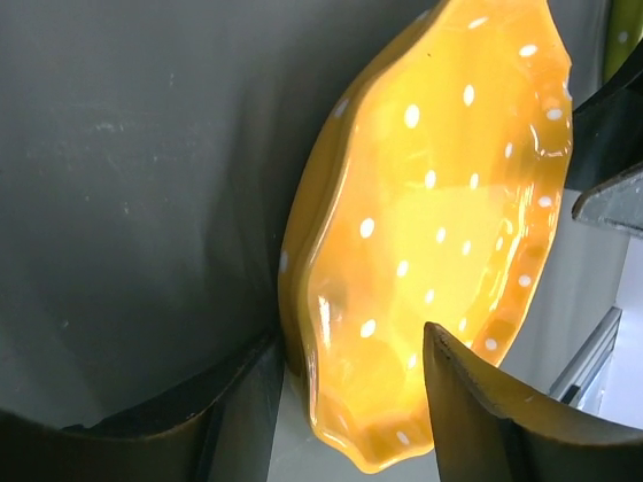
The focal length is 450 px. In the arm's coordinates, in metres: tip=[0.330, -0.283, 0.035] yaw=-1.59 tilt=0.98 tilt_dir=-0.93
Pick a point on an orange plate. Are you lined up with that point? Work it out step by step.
Orange plate: pixel (425, 212)
Where the gripper would land if lowered vertically: (336, 328)
Offset right in the picture ~ 0.047 m
Offset up in the picture ~ 0.033 m
Picture right, in the arm's axes = (cos(yaw), sin(yaw)) = (cos(-1.59), sin(-1.59)) = (-0.019, -1.000)
Picture up, in the arm's axes = (-sin(yaw), cos(yaw)) = (1.000, -0.019)
Move = offset right * picture right + offset up * picture up = 0.047 * (-0.019, -1.000) + 0.033 * (1.000, -0.019) = (0.032, -0.048) m
Target = tip + move = (0.330, -0.283) + (0.032, -0.048) = (0.362, -0.331) m
Length of the move = sqrt(0.032**2 + (-0.048)**2) = 0.058 m
Lined up (within 0.02 m)? 0.058 >= 0.02, so no
